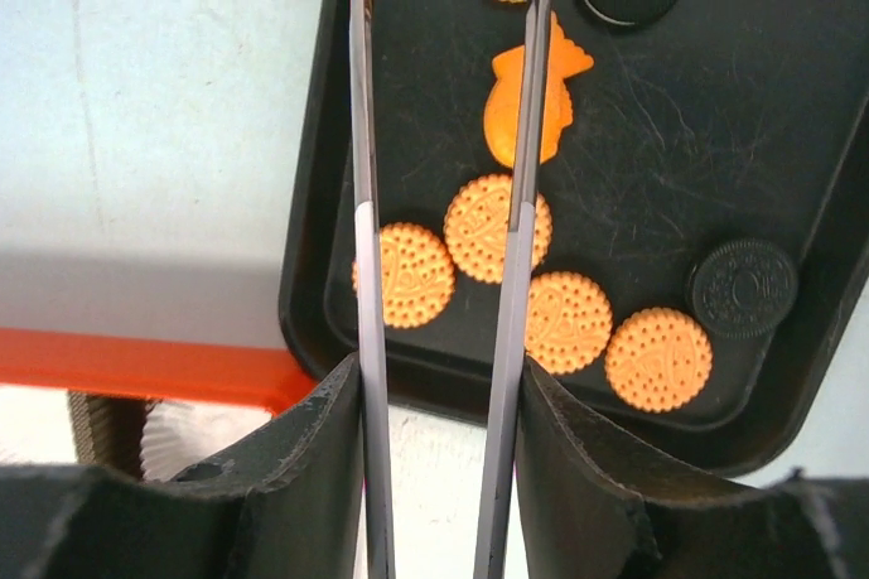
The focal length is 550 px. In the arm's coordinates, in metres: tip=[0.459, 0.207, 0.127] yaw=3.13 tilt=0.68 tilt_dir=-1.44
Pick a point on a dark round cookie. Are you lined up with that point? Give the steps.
Dark round cookie: pixel (744, 278)
Spot straight below the gripper: (470, 285)
Offset right in the image: about 0.121 m
Offset up in the image: about 0.008 m
Image right, in the arm's axes = (cos(yaw), sin(yaw)) = (cos(3.13), sin(3.13)) = (-1.000, 0.012)
Image up, in the arm's axes = (-sin(yaw), cos(yaw)) = (-0.012, -1.000)
Move = offset right * image right + offset up * image up = 0.121 * (-1.000, 0.012) + 0.008 * (-0.012, -1.000) = (-0.121, -0.007) m
Goal = tip + move = (0.459, 0.207) + (-0.121, -0.007) = (0.338, 0.200) m
Distance to move = sqrt((-0.121)^2 + (-0.007)^2) = 0.121 m
Lined up (within 0.02 m)? 0.121 >= 0.02, so no
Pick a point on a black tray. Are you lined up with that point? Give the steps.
Black tray: pixel (759, 106)
Spot straight below the gripper: (470, 285)
Offset right in the image: about 0.123 m
Offset up in the image: about 0.080 m
Image right, in the arm's axes = (cos(yaw), sin(yaw)) = (cos(3.13), sin(3.13)) = (-1.000, 0.012)
Image up, in the arm's axes = (-sin(yaw), cos(yaw)) = (-0.012, -1.000)
Move = offset right * image right + offset up * image up = 0.123 * (-1.000, 0.012) + 0.080 * (-0.012, -1.000) = (-0.124, -0.079) m
Goal = tip + move = (0.459, 0.207) + (-0.124, -0.079) = (0.335, 0.128) m
Distance to move = sqrt((-0.124)^2 + (-0.079)^2) = 0.147 m
Lined up (within 0.02 m)? 0.147 >= 0.02, so no
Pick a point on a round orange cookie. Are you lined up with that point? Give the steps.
Round orange cookie: pixel (660, 356)
Spot straight below the gripper: (470, 285)
Offset right in the image: about 0.088 m
Offset up in the image: about -0.029 m
Image right, in the arm's axes = (cos(yaw), sin(yaw)) = (cos(3.13), sin(3.13)) = (-1.000, 0.012)
Image up, in the arm's axes = (-sin(yaw), cos(yaw)) = (-0.012, -1.000)
Move = offset right * image right + offset up * image up = 0.088 * (-1.000, 0.012) + (-0.029) * (-0.012, -1.000) = (-0.088, 0.030) m
Goal = tip + move = (0.459, 0.207) + (-0.088, 0.030) = (0.371, 0.237) m
Distance to move = sqrt((-0.088)^2 + 0.030^2) = 0.093 m
Lined up (within 0.02 m)? 0.093 >= 0.02, so no
